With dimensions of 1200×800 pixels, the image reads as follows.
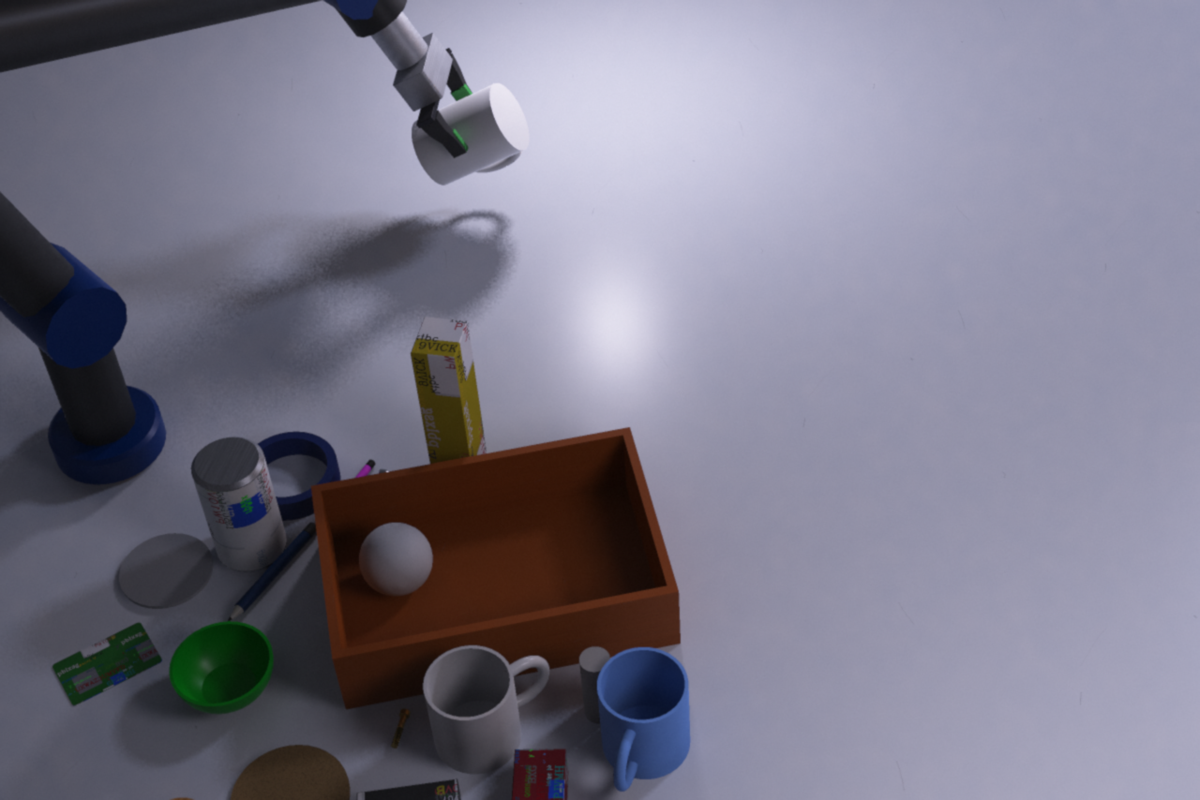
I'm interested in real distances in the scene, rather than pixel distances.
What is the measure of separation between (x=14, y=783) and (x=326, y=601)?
305 millimetres

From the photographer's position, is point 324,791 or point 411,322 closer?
point 324,791

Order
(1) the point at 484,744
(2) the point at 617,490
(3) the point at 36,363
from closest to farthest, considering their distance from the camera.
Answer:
(1) the point at 484,744 → (2) the point at 617,490 → (3) the point at 36,363

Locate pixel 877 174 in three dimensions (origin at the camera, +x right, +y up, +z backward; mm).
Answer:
(313, 255, -2057)

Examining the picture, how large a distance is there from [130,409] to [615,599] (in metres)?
0.547

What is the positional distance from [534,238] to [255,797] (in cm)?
73.8

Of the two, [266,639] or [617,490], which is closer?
[266,639]

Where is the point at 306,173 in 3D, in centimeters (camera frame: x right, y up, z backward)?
(-34.1, 26.3, -211.3)

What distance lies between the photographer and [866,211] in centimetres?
201.5

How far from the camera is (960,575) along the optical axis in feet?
5.434

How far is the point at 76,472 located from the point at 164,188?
1.496ft

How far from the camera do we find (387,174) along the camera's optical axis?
6.902 ft

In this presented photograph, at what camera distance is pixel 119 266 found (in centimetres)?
201.6

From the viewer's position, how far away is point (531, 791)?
1481 mm

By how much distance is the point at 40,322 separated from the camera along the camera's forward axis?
1.637 meters

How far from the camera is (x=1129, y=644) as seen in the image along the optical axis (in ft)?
5.231

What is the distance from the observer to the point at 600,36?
2273 mm
